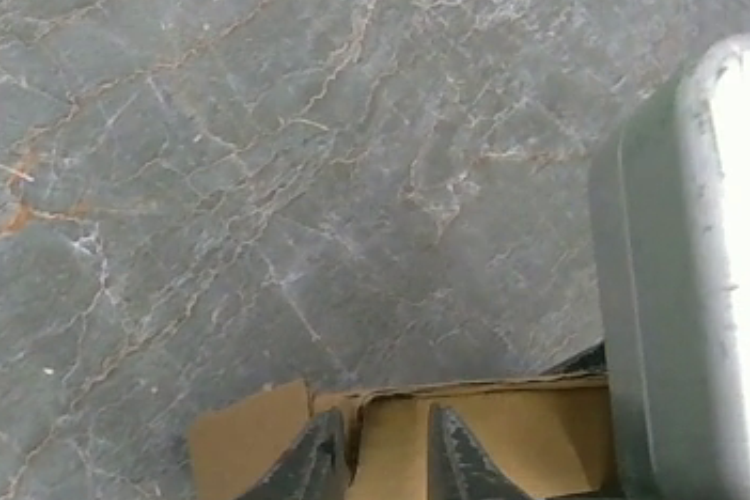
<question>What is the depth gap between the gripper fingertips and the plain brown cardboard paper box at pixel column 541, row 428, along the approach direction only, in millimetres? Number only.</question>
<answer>20</answer>
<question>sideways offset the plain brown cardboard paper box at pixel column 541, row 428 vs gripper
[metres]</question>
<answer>right by 0.035</answer>
